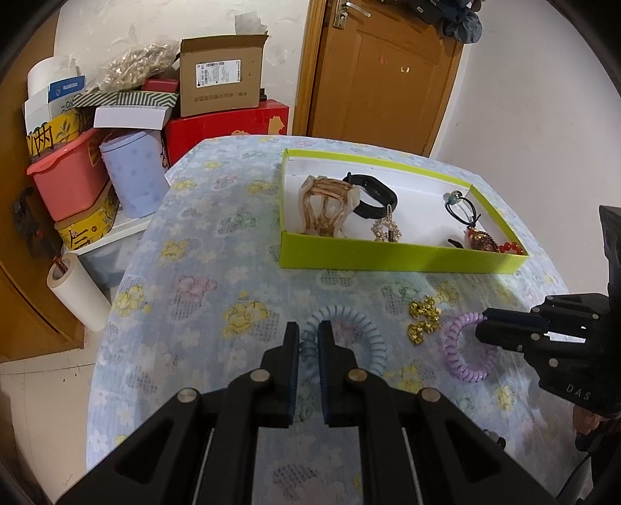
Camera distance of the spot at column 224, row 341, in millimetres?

131 mm

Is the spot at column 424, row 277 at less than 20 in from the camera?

yes

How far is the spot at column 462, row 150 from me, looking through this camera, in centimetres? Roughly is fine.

108 cm

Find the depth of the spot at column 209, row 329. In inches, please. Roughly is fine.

5 in

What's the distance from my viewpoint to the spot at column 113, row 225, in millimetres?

547 mm

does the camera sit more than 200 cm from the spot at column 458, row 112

no

